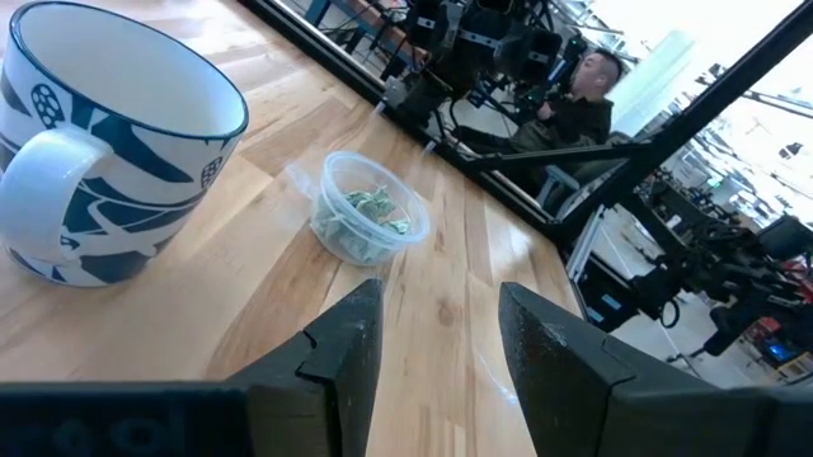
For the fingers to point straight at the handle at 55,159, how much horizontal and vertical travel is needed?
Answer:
It needs 0.129m to the left and 0.032m up.
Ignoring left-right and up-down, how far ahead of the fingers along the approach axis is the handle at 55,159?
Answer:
The handle at 55,159 is 0.039m ahead.
